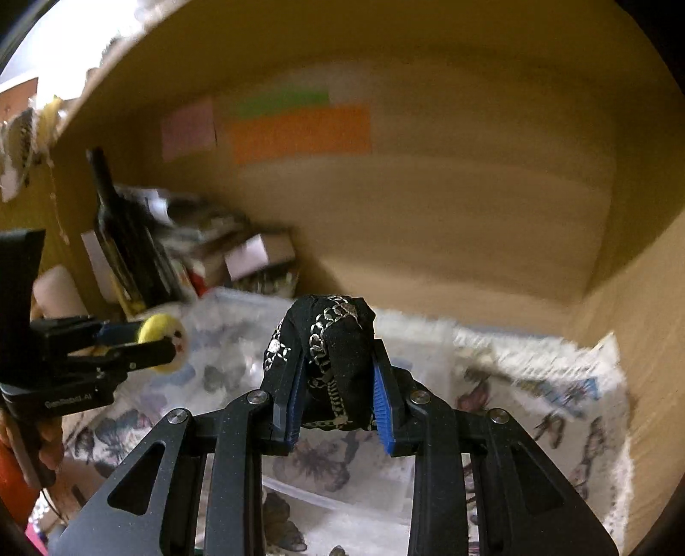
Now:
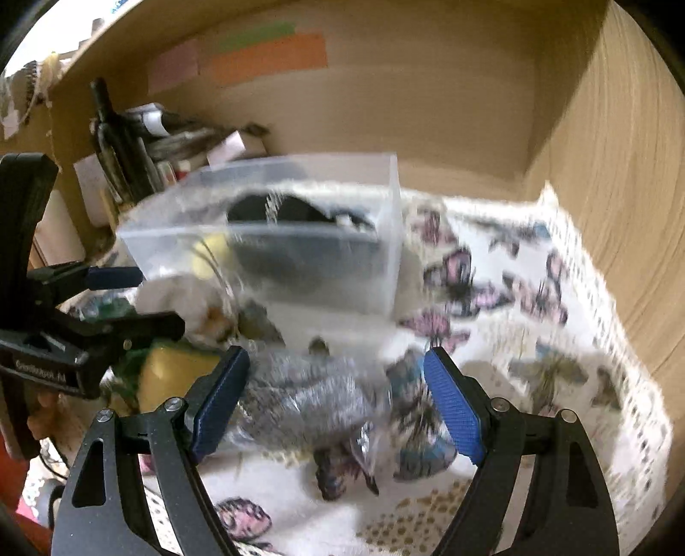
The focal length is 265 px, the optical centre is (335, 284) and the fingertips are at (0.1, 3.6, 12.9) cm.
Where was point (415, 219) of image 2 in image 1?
[463, 390]
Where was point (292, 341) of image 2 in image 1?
[313, 546]
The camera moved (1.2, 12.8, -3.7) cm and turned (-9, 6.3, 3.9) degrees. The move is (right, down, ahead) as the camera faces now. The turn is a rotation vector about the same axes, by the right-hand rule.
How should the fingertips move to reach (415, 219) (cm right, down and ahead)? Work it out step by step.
In image 1: (463, 390)
Lens distortion: too large to triangulate
Depth by eye ≈ 28.5 cm
Right of the camera ≈ 9.1 cm
Down from the camera ≈ -7.3 cm
Offset = (right, down, depth) − fingertips = (9.1, -7.3, 28.5) − (0.1, 3.6, 12.9) = (9.0, -10.9, 15.6) cm
Is that point where the fingertips would close? no
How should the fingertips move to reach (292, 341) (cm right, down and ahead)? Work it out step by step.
In image 1: (313, 546)
Lens distortion: too large to triangulate
Depth by eye ≈ 18.2 cm
Right of the camera ≈ -3.1 cm
Down from the camera ≈ 4.1 cm
Offset = (right, down, depth) − fingertips = (-3.1, 4.1, 18.2) − (0.1, 3.6, 12.9) = (-3.2, 0.5, 5.3) cm
Is that point where the fingertips would close? no
